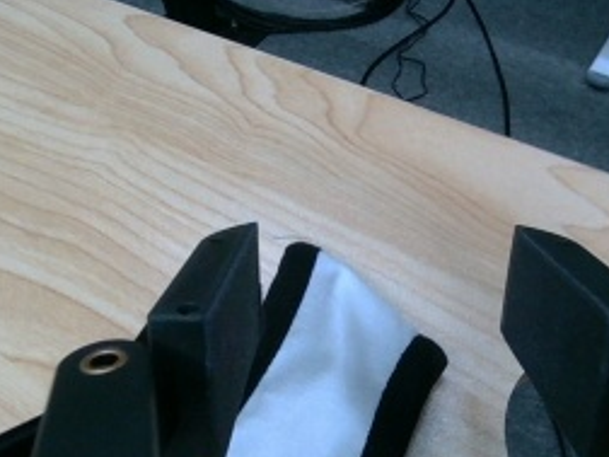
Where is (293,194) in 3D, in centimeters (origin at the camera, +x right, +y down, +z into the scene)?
(-0.3, -1.1, 17.5)

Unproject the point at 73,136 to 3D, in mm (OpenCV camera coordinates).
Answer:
(-86, -34, 201)

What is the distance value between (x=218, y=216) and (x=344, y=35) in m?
1.31

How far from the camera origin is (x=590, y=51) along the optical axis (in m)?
1.25

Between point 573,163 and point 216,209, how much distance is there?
12.0 centimetres

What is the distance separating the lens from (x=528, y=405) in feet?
0.42

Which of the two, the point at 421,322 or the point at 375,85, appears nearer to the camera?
the point at 421,322

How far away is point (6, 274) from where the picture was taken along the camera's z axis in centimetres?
16.8

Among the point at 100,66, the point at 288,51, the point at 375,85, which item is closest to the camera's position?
the point at 100,66

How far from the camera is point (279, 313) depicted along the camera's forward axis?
0.13 metres

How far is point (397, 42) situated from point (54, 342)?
4.366 ft

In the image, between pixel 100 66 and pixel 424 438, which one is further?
pixel 100 66

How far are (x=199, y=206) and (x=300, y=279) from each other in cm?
5.3

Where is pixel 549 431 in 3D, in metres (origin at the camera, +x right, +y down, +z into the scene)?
(0.060, 0.050, 0.125)

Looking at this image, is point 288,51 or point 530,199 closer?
point 530,199

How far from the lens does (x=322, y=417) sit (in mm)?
125

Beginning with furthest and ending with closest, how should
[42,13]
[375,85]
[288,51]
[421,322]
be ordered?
[288,51] → [375,85] → [42,13] → [421,322]

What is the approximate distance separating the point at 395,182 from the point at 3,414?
0.428 feet

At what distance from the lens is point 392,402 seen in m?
0.13

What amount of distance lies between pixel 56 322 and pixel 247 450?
0.07 meters

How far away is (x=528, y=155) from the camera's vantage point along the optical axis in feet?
0.57

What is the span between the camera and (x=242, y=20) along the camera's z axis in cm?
141.5

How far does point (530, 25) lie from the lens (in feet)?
4.37
